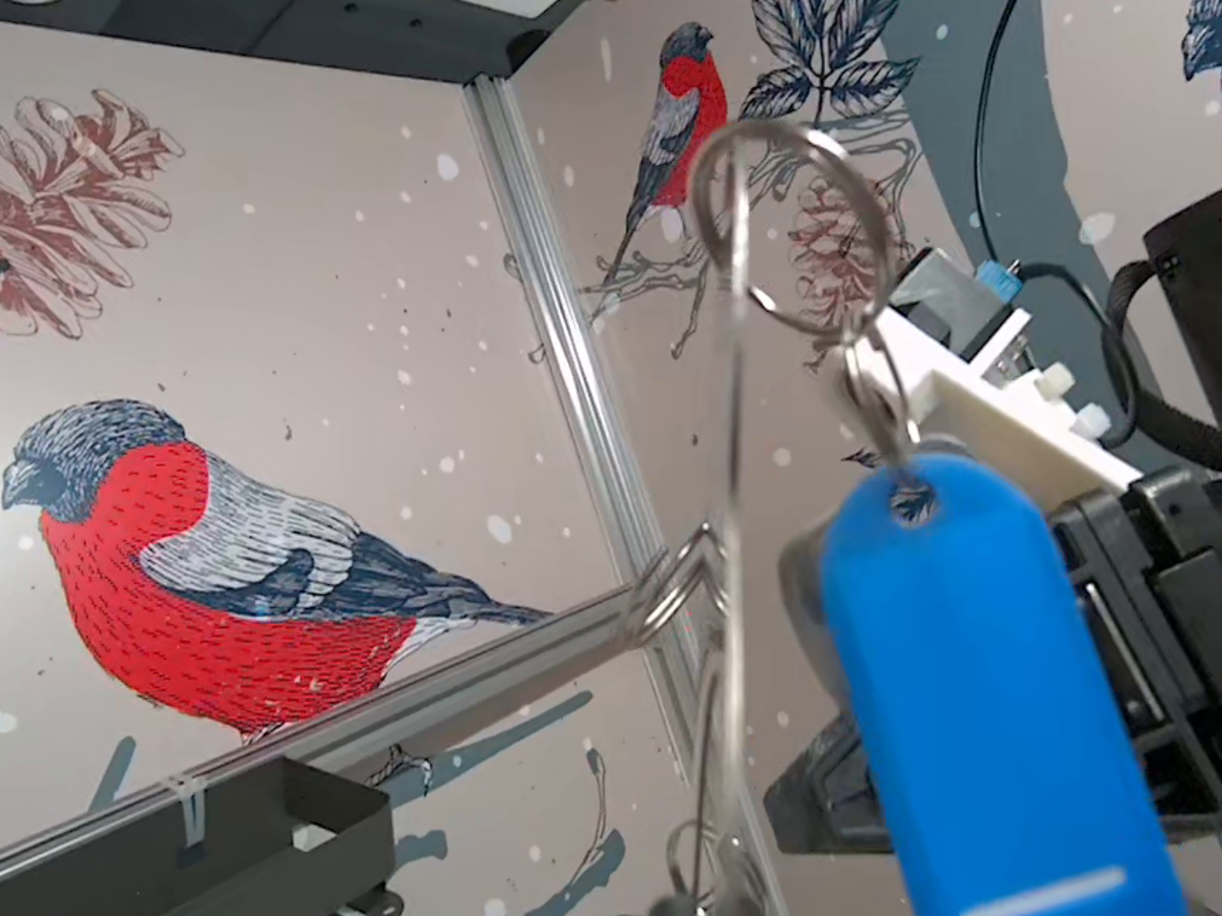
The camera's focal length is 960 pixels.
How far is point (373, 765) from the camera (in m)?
0.71
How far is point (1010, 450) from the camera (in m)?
0.25
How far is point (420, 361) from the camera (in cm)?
86.1
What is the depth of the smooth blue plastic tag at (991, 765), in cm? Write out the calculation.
Actual span ≈ 4.5 cm
Edge pixels: (881, 801), (1121, 723)
Apparent span = √((1121 − 881)² + (801 − 723)²) = 252 px
Depth = focal length × actual span / apparent span = 960 × 4.5 / 252 = 17.1 cm
